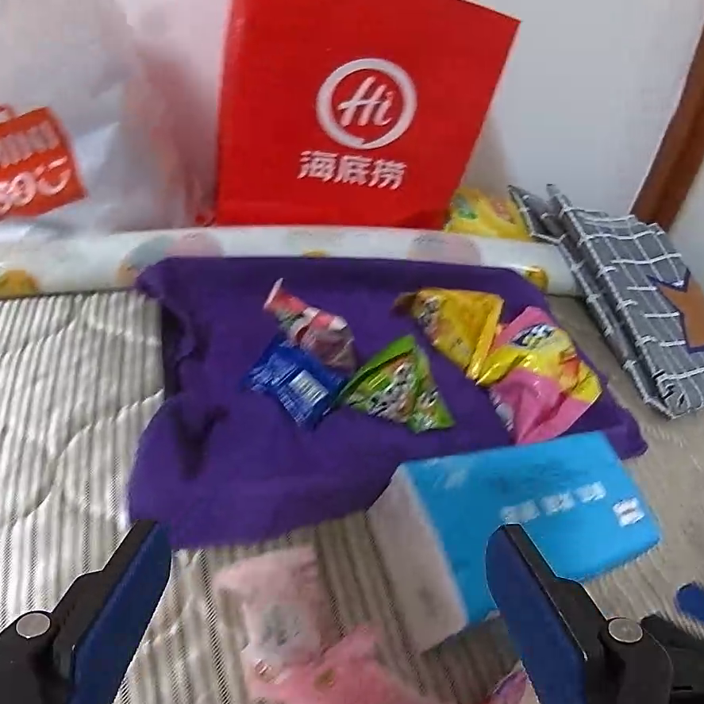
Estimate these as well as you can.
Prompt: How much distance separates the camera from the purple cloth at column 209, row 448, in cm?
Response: About 27.8 cm

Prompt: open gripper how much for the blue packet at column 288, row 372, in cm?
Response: About 3.7 cm

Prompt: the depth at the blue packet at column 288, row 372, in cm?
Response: About 31.0 cm

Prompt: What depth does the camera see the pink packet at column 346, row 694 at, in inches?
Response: About 7.2 in

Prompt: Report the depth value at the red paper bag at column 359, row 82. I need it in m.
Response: About 0.340 m

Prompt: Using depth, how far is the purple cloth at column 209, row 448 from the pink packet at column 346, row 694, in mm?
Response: About 158 mm

